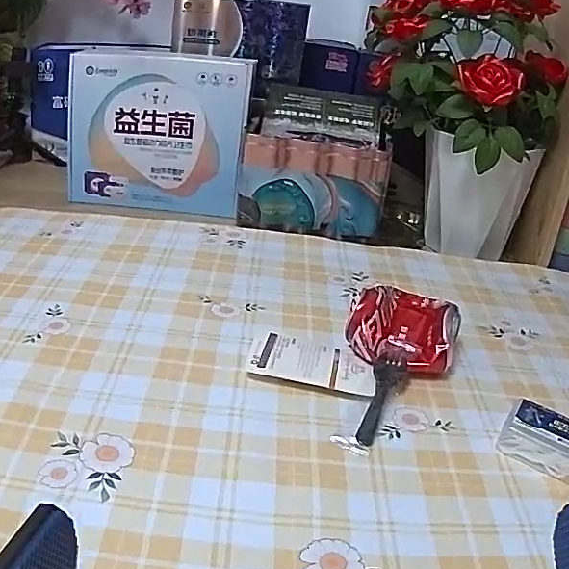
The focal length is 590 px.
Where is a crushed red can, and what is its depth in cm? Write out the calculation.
Location: (398, 323)
Opposite edges: (350, 316), (454, 343)
Span in pixels = √((454 − 350)² + (343 − 316)²) = 107 px
Real span ≈ 9.7 cm
Distance from the camera = focal length × real span ÷ span in pixels = 590 × 9.7 ÷ 107 = 53.5 cm
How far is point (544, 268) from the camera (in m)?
0.83
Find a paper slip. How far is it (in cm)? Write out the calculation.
Location: (291, 357)
Opposite edges: (253, 349), (373, 374)
Span in pixels = √((373 − 253)² + (374 − 349)²) = 123 px
Real span ≈ 10.6 cm
Distance from the camera = focal length × real span ÷ span in pixels = 590 × 10.6 ÷ 123 = 50.8 cm
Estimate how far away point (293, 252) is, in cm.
73.9
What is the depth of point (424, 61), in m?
0.71
